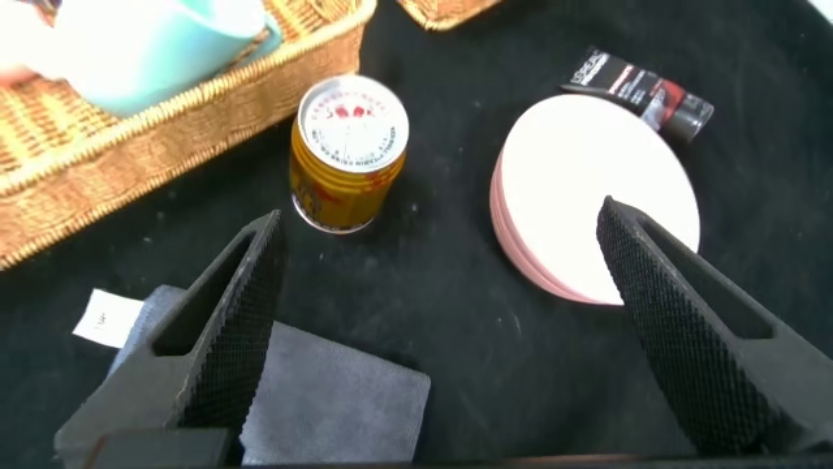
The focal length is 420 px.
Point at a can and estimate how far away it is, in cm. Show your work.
Pixel: (352, 121)
Endpoints: (292, 147), (403, 161)
Size in the image = sqrt((403 - 292)^2 + (161 - 147)^2) = 112 px
Actual size ≈ 6.0 cm
Depth = focal length * actual size / size in the image = 420 * 6.0 / 112 = 22.5 cm
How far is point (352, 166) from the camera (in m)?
0.218
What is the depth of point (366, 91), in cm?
22.7
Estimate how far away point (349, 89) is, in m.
0.225
